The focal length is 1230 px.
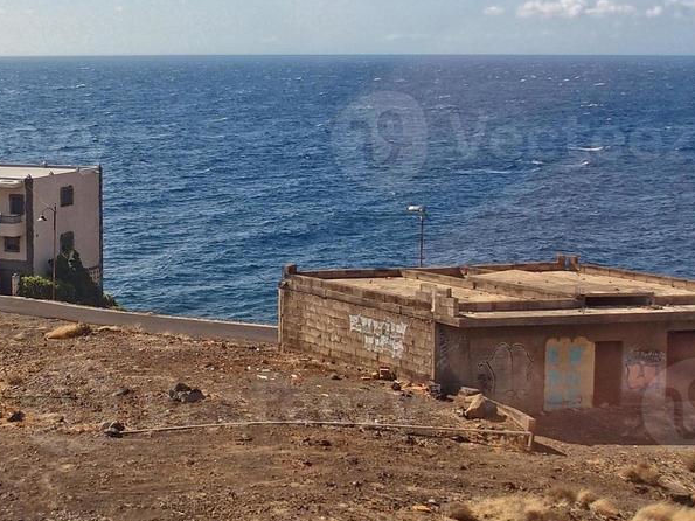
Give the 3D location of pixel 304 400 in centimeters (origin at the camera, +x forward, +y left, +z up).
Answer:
(2607, 93, -290)

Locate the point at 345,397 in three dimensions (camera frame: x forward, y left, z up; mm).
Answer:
(26918, 94, -2922)

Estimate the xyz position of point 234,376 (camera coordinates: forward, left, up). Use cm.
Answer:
(2843, 261, -267)

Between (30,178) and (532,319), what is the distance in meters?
36.4

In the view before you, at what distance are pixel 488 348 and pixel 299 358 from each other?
5410 mm

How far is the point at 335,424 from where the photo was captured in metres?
23.3

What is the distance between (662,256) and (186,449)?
67926 mm

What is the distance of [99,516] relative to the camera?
14.3m

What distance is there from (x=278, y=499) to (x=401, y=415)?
10125 millimetres

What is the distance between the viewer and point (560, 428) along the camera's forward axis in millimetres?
30407

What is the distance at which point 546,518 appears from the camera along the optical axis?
15.4 metres

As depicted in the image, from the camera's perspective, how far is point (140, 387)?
26080mm

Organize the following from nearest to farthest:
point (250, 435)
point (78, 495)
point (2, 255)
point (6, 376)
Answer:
point (78, 495) → point (250, 435) → point (6, 376) → point (2, 255)

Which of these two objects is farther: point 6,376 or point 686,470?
point 6,376

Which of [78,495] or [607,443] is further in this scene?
[607,443]

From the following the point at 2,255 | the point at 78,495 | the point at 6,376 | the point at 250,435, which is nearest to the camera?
the point at 78,495

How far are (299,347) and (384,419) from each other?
10414mm

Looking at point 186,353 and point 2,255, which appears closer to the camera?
point 186,353

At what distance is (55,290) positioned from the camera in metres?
57.2

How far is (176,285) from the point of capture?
70.9 m

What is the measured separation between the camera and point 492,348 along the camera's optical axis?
3045 cm

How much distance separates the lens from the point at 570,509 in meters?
16.3

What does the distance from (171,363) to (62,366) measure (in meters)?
2.59
